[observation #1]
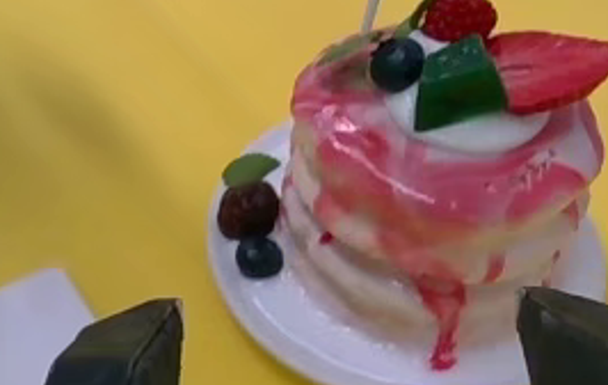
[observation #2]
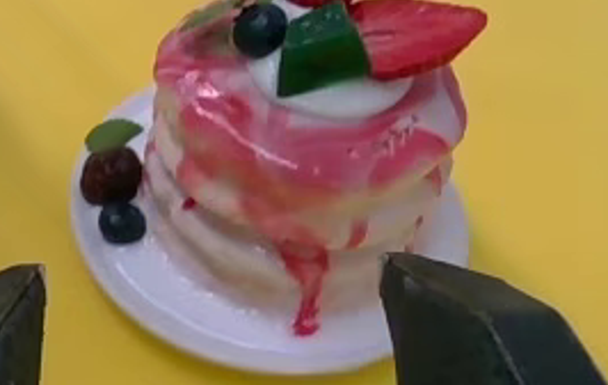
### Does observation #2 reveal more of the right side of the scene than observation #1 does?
yes

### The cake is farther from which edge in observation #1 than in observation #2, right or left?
left

